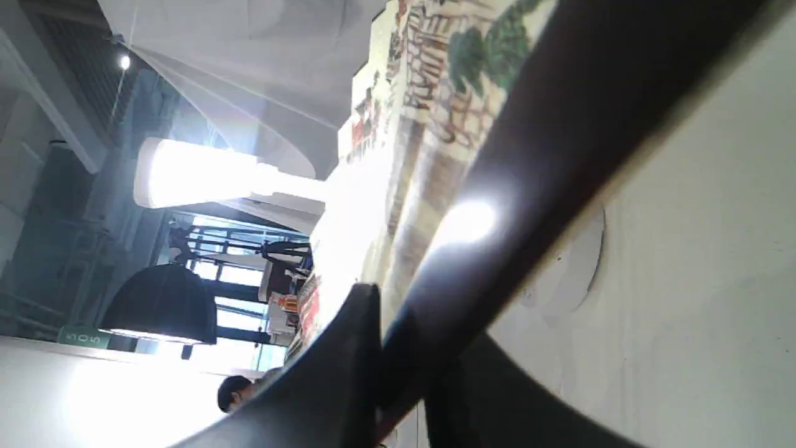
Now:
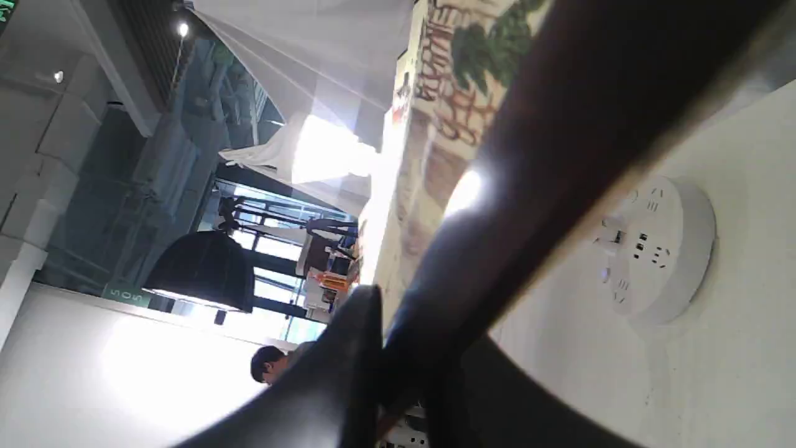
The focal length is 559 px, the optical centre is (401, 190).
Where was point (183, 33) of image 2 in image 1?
[124, 67]
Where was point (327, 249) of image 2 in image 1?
[287, 272]
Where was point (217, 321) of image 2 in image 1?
[184, 356]
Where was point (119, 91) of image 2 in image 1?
[61, 129]
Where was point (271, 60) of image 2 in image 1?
[211, 87]
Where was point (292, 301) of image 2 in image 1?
[260, 328]
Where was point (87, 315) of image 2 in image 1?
[42, 362]
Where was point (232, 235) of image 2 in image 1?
[190, 266]
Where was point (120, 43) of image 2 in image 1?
[59, 80]
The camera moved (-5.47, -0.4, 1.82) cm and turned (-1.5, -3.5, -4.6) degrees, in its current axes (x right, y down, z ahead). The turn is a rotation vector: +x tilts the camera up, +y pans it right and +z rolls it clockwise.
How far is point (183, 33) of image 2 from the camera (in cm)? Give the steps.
Same point in image 1: (124, 67)
Lens distortion: small
Corrected for the turn = (124, 67) rotated by (1.5, 3.5, 4.6) degrees = (175, 35)
Parallax in x = 175 - 183 = -8 px, too small to triangulate
Depth ≈ 503.9 cm
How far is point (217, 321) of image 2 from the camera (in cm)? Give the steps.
Same point in image 1: (184, 356)
Lens distortion: small
Corrected for the turn = (184, 356) rotated by (1.5, 3.5, 4.6) degrees = (212, 321)
Parallax in x = 212 - 217 = -5 px, too small to triangulate
Depth ≈ 436.2 cm
